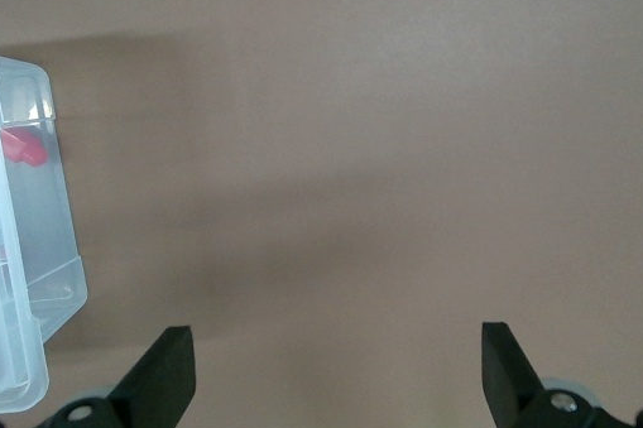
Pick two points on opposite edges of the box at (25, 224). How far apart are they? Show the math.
True size ≈ 39.7 cm
Edge pixels: (25, 63), (25, 408)
Size in pixels = 408 − 63 = 345 px
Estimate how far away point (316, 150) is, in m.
0.649
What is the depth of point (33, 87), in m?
0.616
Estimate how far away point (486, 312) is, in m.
0.670
